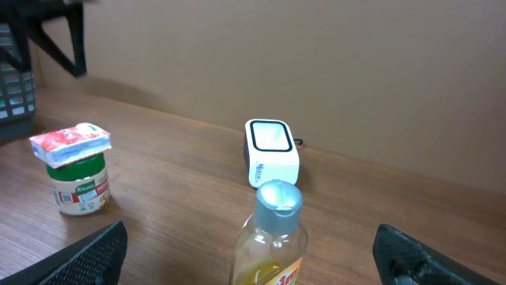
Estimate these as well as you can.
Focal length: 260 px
(1) When laying out callouts, which side of the jar, left or right, is nearer the gripper?
Solution: Right
(2) Interpolating halfway from the jar toward the silver cap at 278,206, is the new point to the left or right of where you started?
Solution: Right
(3) Suppose the image were accidentally flipped left-to-right. On which side of centre would the small pink printed carton at 69,145 then be, right or left?
Solution: Right
(4) Would a stick that only spans the distance from the camera to the white box-shaped barcode scanner be long enough to touch the silver cap at 278,206 from the camera?
Solution: Yes
(5) Reading the photo row by row from the bottom, which of the white box-shaped barcode scanner or the silver cap at 278,206 would you reach first?
Solution: The silver cap
